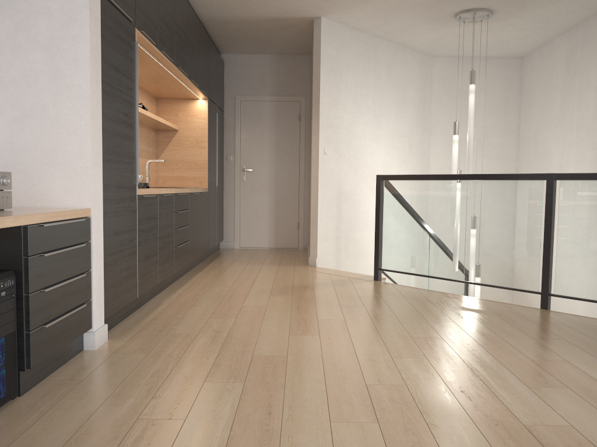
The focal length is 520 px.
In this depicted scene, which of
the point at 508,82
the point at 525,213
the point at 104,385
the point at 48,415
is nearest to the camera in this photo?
the point at 48,415

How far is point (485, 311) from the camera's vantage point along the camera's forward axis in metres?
3.73

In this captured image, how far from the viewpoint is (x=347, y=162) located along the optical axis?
19.6 feet

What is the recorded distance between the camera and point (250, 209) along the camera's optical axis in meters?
7.27

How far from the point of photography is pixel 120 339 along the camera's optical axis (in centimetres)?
293

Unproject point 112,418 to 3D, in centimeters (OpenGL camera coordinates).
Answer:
(-69, -73, -193)

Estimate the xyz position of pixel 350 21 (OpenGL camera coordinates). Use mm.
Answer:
(571, 2217, -5656)

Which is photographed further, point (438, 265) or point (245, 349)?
point (438, 265)

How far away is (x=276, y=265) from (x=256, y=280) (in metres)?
0.97

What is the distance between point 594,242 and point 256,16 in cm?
395

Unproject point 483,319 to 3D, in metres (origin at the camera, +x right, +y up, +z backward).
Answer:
(1.24, -0.65, -3.48)

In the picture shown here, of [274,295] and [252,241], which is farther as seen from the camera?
[252,241]

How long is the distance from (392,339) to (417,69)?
4845 mm

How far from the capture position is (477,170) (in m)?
7.21

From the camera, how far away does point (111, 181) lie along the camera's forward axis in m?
2.97

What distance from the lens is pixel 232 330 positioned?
3.14 m

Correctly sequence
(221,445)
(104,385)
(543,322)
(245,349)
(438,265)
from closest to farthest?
(221,445) → (104,385) → (245,349) → (543,322) → (438,265)

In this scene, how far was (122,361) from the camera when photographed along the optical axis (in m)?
2.55

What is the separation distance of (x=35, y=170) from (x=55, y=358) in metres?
0.97

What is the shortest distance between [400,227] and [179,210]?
79.1 inches

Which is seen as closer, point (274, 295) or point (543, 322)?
point (543, 322)

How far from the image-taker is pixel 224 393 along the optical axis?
2182 mm

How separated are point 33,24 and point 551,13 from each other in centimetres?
492
